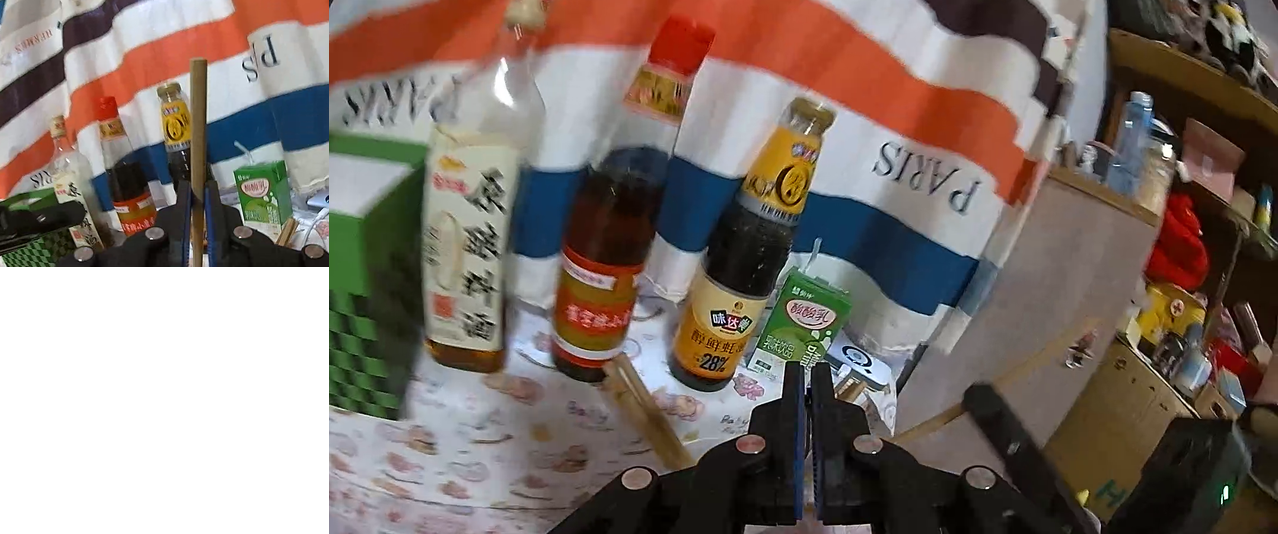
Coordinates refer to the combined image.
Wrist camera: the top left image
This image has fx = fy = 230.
(1) Which has the lower depth value, the chopstick at (197,159) or the surface at (326,5)?
Solution: The chopstick at (197,159) is the nearer one.
(2) Check whether the distance from the camera to the surface at (96,99) exceeds 0.9 m. True or false?
Solution: False
(3) Say the depth of the surface at (297,10). I need it in m. Round it.
Solution: 0.22 m.
(4) Between the surface at (326,5) and the chopstick at (197,159), what's the distance, in m? Round it.
Solution: About 0.28 m, straight-line.
(5) what depth is the surface at (274,142) at
I need it in m. Round it.
Solution: Close to 0.31 m.
(6) What depth would a depth sensor at the camera report for the surface at (22,23), in m? Round it.
Solution: That's 0.36 m.
(7) Report the depth value at the surface at (103,185). I need it in m. Round it.
Solution: It's 0.37 m away.
(8) Give me the depth of the surface at (32,3). I need it in m. Round it.
Solution: It's roughly 0.37 m from the lens.
